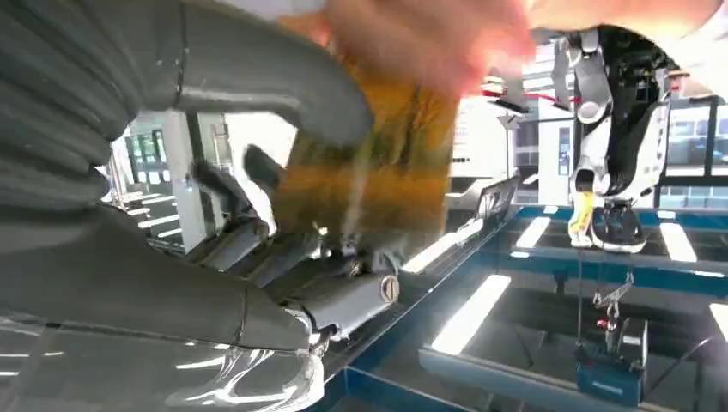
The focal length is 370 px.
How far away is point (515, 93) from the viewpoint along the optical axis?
3.14m

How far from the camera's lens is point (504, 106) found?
117.17 inches

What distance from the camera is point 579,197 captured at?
5.495 ft
